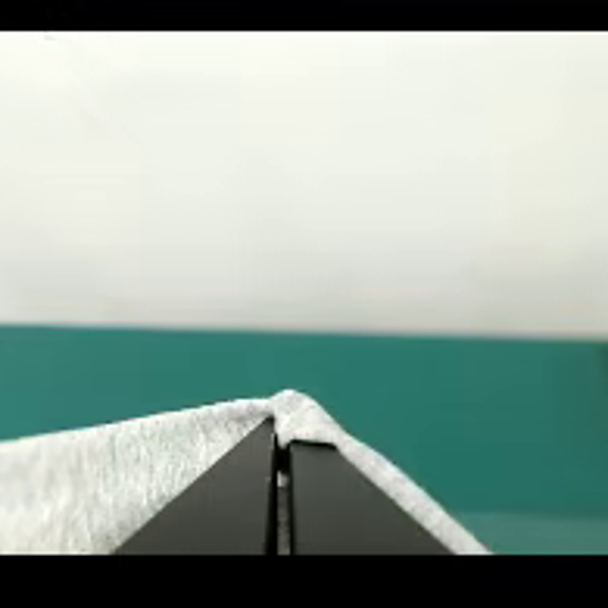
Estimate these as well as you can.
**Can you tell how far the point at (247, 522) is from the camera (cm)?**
It's about 11.3 centimeters away.

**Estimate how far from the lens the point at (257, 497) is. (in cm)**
Roughly 12.3 centimeters.

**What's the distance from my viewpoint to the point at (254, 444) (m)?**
Depth: 0.148 meters.

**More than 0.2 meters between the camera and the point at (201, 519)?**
No

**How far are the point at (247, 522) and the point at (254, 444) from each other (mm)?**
Somewhere around 36 millimeters.

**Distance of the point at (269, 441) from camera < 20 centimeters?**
Yes

